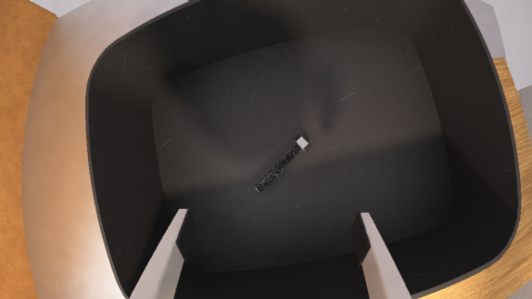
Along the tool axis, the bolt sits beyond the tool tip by 0.068m.
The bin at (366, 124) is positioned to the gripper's right.
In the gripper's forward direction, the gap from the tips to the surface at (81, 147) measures 0.120m.
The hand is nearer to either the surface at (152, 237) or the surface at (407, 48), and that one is the surface at (152, 237).
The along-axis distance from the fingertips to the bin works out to 0.087m.
